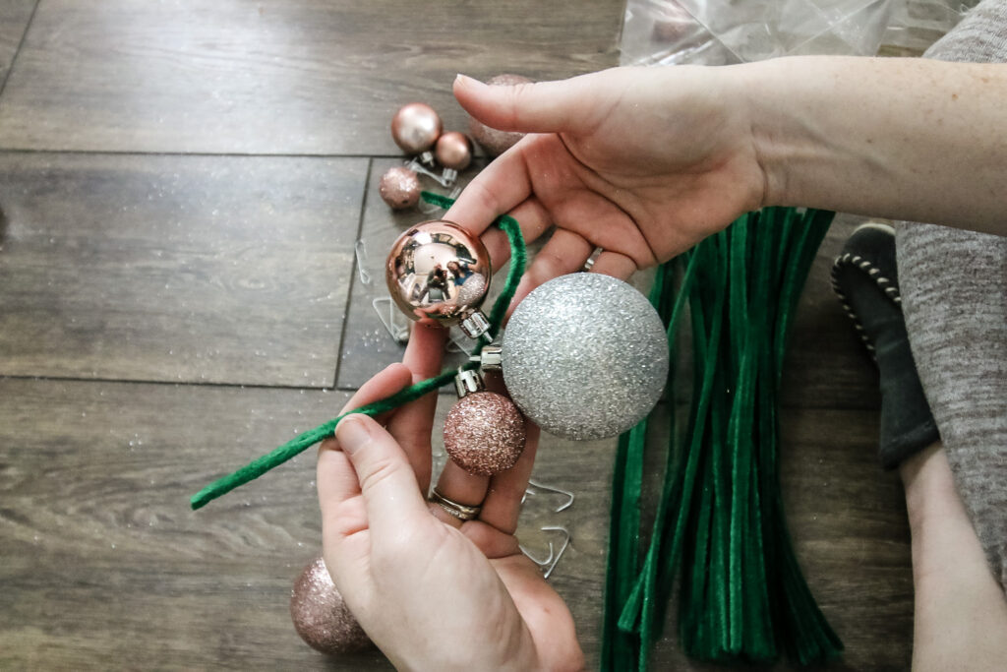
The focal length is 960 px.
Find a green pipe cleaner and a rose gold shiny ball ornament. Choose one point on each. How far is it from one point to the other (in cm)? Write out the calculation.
Green pipe cleaner: at (391, 400), depth ≈ 37.7 cm
Rose gold shiny ball ornament: at (441, 276), depth ≈ 36.5 cm
Offset across the image ≈ 5.2 cm
Depth offset = 37.7 - 36.5 = 1.2 cm
Distance = √(offset across the image² + depth offset²) = √(5.2² + 1.2²) = 5.3 cm
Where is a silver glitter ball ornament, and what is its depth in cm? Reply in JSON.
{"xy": [584, 355], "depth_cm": 34.2}
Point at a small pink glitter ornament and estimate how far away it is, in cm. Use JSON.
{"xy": [483, 428], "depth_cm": 36.1}
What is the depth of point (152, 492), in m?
0.468
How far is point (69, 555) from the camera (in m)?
0.462
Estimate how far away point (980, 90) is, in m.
0.365
